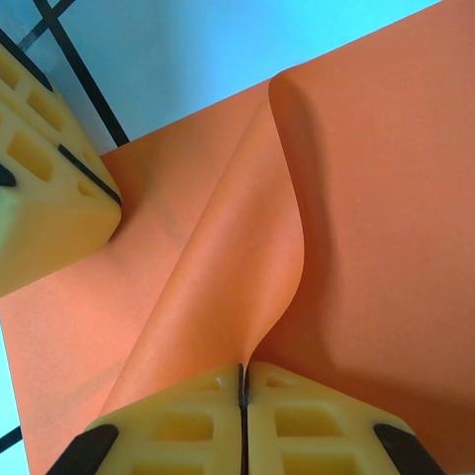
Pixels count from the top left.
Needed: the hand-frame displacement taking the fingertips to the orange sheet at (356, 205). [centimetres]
Right by 2.5 centimetres, then up by 4.1 centimetres, then forward by 1.4 centimetres
